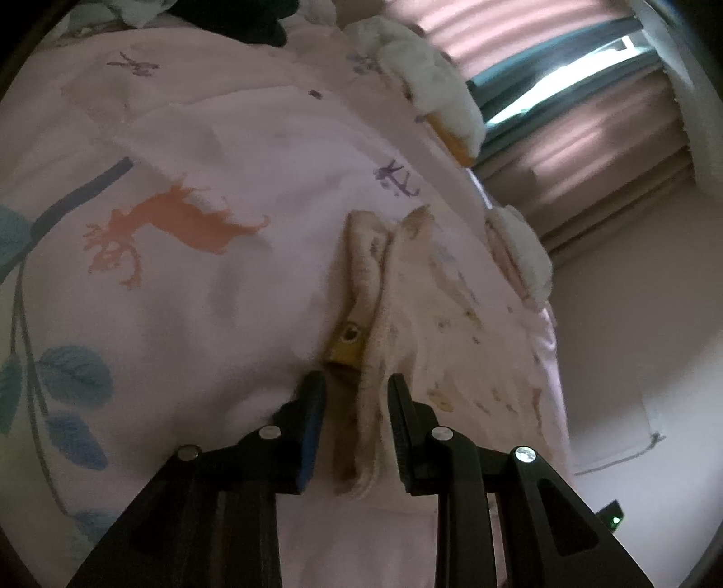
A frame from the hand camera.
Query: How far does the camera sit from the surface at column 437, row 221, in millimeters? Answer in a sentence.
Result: The estimated depth of the surface at column 437, row 221 from the camera is 399 millimeters.
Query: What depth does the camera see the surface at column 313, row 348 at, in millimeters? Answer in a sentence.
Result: The surface at column 313, row 348 sits 114 millimeters from the camera.
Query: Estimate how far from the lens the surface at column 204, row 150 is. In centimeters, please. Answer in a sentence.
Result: From the lens, the surface at column 204, row 150 is about 11.1 centimeters away.
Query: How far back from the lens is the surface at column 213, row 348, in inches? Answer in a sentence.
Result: Along the camera's viewing axis, the surface at column 213, row 348 is 3.1 inches out.
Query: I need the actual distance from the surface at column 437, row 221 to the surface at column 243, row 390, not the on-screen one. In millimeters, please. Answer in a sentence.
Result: The straight-line distance between the surface at column 437, row 221 and the surface at column 243, row 390 is 387 millimeters.
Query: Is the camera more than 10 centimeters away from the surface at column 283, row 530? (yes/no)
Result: no
